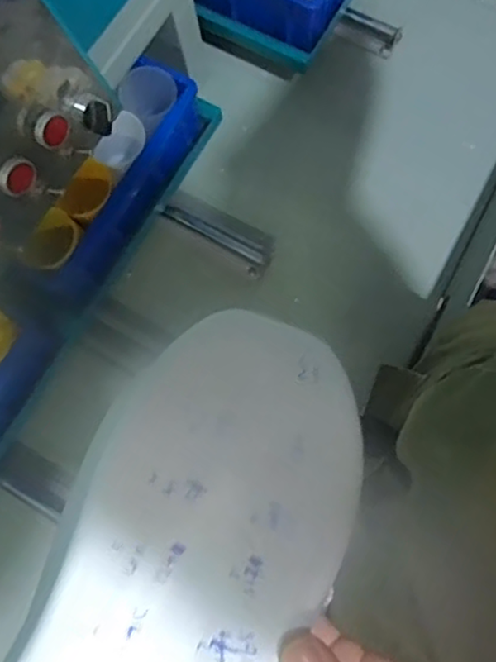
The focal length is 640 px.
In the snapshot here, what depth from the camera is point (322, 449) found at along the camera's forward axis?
25.7cm

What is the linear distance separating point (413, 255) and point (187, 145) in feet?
1.02

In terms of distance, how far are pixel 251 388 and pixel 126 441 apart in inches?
2.08

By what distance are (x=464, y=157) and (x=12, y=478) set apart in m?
0.66

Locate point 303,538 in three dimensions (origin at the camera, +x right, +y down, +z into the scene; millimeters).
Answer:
(21, 73, 243)

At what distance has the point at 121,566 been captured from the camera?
0.23 m

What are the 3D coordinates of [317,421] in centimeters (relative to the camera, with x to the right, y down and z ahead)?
(2.8, 3.5, 26.1)

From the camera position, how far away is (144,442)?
246 mm

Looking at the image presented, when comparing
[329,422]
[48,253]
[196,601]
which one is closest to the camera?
[196,601]

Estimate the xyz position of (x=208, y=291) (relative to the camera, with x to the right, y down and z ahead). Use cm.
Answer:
(-4.7, -5.1, 78.9)

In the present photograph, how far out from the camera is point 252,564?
23.9cm

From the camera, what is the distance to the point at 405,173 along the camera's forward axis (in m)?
0.81

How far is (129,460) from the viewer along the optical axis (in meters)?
0.24

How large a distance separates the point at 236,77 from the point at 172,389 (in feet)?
2.23

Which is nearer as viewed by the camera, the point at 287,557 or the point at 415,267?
the point at 287,557

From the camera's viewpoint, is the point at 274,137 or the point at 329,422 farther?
the point at 274,137

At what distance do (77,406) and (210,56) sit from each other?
476 millimetres

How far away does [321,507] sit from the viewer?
24.8 cm

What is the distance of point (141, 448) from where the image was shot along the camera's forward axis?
0.803ft

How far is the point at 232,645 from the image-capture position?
9.14 inches

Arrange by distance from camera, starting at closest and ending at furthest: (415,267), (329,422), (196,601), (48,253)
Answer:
1. (196,601)
2. (329,422)
3. (48,253)
4. (415,267)

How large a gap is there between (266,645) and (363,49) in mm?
786
